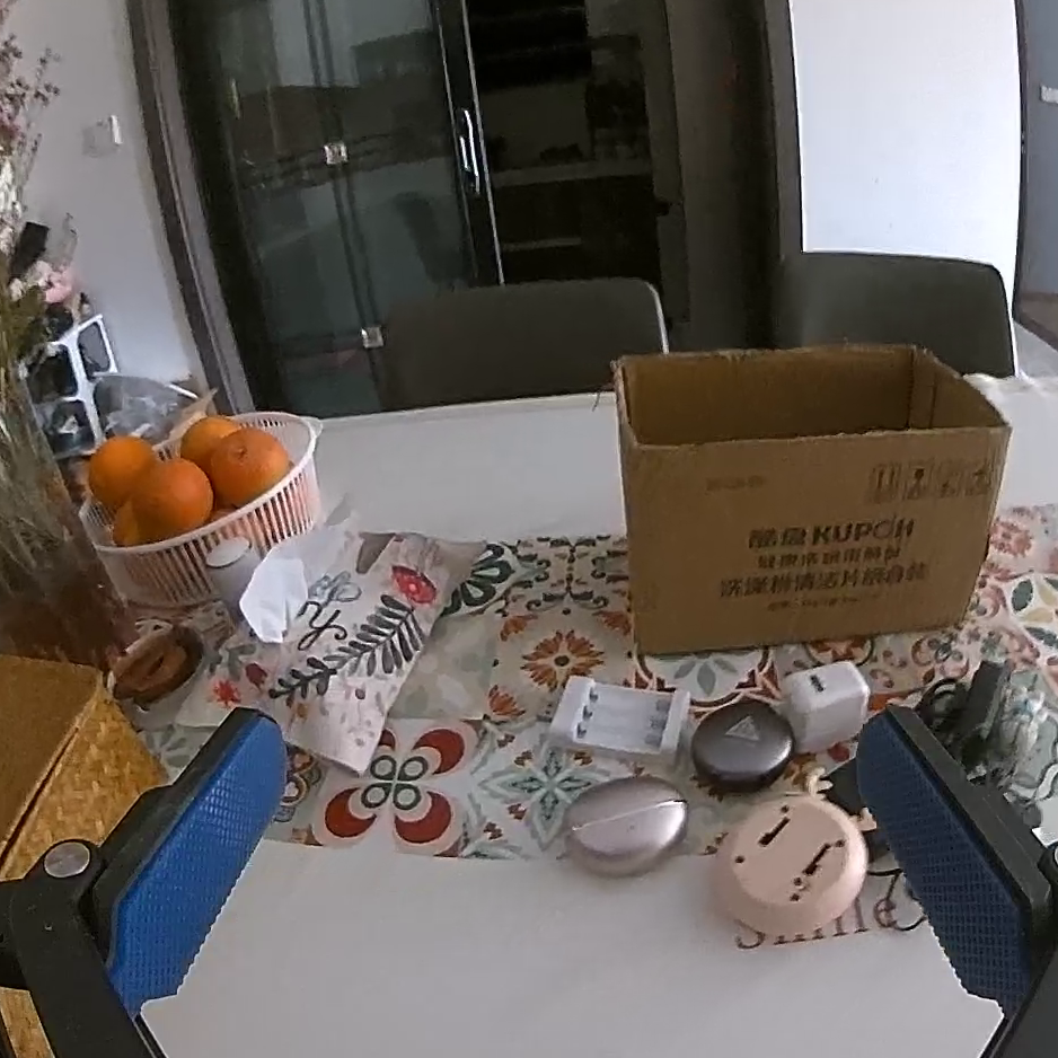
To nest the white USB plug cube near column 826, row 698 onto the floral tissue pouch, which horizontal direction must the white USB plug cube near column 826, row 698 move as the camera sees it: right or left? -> Left
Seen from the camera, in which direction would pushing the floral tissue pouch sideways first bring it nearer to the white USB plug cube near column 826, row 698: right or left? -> Right
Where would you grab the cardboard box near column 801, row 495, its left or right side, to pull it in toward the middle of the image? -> Left
